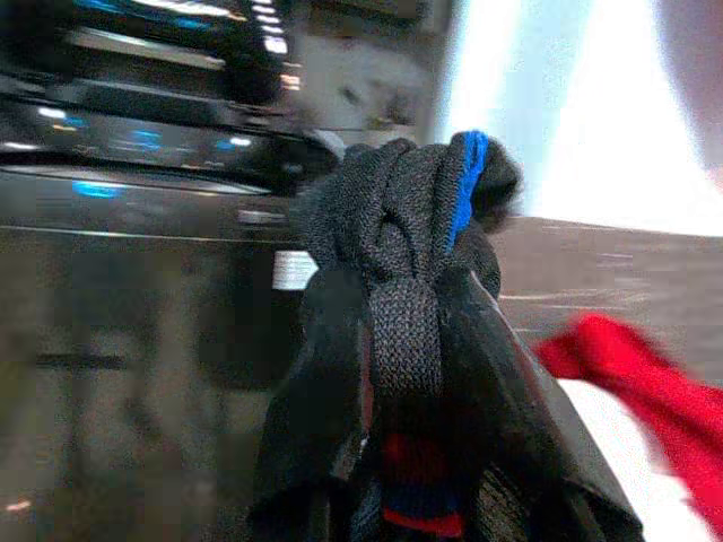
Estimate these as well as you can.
Q: camera to the spot at pixel (476, 224) distance pls
Use centimeters. Number only.
A: 10.7
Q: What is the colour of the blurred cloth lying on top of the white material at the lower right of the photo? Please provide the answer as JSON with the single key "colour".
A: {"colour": "red"}
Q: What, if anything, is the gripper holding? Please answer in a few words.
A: A bunched dark knitted fabric item
Q: Is it the dark garment seen at (395, 215) or the spot at pixel (505, 387) that's farther from the camera?
A: dark garment seen at (395, 215)
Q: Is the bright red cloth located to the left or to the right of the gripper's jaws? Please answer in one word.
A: Right
Q: Depth to the spot at pixel (428, 506), please. Use centimeters. Number only.
A: 7.6
